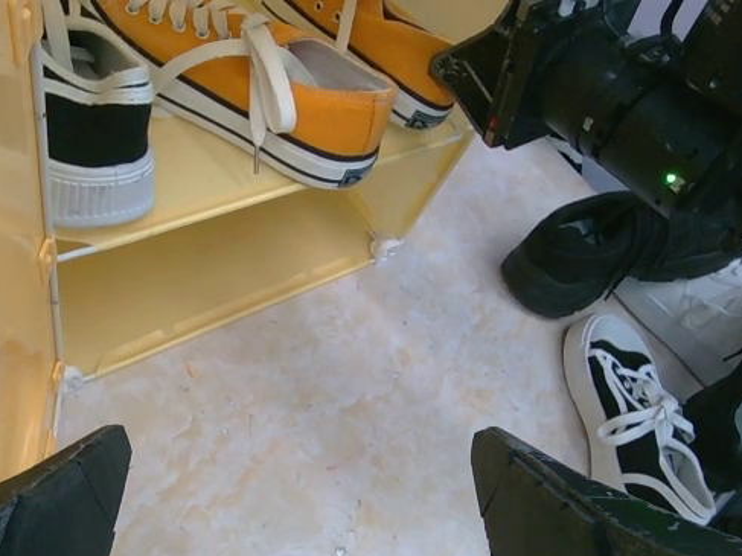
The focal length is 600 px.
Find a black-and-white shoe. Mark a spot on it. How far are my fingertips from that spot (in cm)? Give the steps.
Where the fingertips would meet: pixel (301, 443), depth ~ 14.9 cm
Black-and-white shoe: pixel (640, 433), depth ~ 51.2 cm
Ahead = object depth - fingertip depth = 51.2 - 14.9 = 36.3 cm
Right of the fingertips ~ 29.7 cm
Down from the fingertips ~ 3.9 cm
Distance = sqrt(ahead**2 + right**2 + down**2) = sqrt(36.3**2 + 29.7**2 + 3.9**2) = 47.1 cm
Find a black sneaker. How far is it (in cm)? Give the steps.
Position in the image: (602, 239)
Opposite edges: (600, 195), (625, 277)
Size in pixels = sqrt((625 - 600)**2 + (277 - 195)**2) = 86 px
Real size ~ 8.6 cm
Depth = focal length * real size / size in pixels = 600 * 8.6 / 86 = 60.0 cm
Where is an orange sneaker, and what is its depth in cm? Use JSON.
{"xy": [372, 29], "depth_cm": 42.9}
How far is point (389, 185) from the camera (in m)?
0.548
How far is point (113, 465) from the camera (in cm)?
14.1
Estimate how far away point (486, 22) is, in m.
0.400
